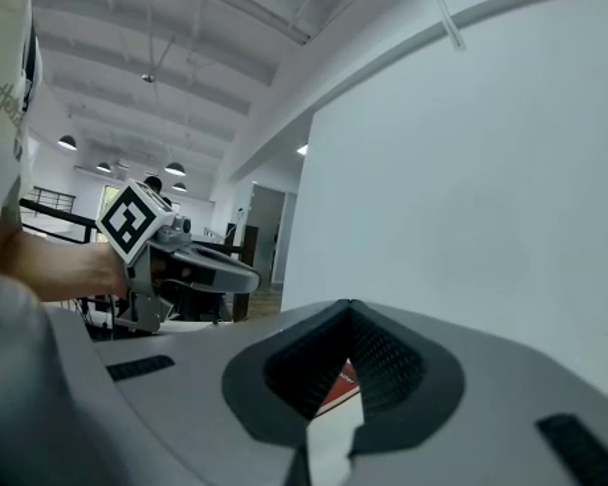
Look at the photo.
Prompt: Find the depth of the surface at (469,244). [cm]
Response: Around 40.0 cm

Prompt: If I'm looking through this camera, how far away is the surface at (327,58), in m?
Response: Around 1.096 m

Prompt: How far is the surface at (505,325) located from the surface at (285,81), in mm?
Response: Around 2665 mm

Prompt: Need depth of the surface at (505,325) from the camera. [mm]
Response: Around 310 mm

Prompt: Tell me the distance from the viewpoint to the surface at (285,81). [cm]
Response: Around 186.8 cm

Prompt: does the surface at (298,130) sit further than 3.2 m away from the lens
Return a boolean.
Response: False

